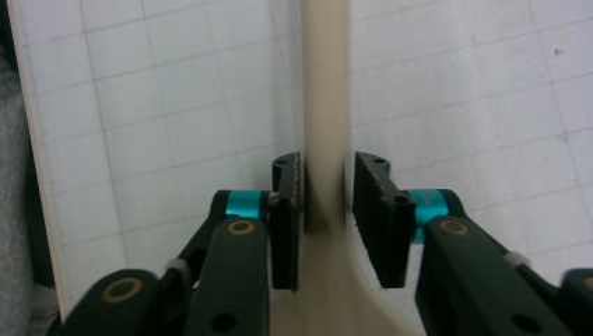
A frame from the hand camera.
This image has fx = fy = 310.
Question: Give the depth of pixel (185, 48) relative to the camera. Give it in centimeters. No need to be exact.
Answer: 12 cm

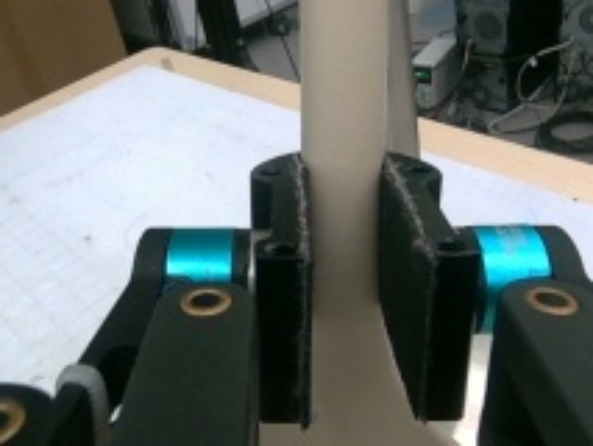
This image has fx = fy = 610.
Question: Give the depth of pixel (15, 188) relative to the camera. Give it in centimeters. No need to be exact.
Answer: 60 cm

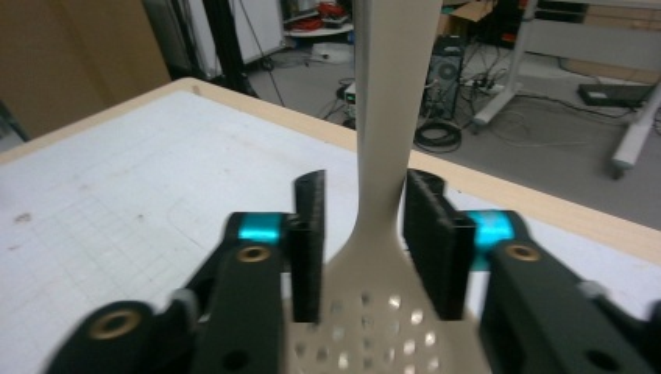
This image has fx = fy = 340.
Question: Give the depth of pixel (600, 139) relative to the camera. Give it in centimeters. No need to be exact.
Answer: 151 cm

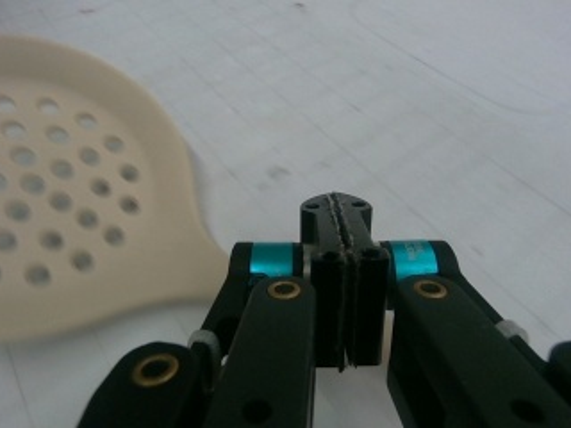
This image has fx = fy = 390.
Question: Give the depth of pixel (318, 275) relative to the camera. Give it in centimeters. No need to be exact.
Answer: 8 cm

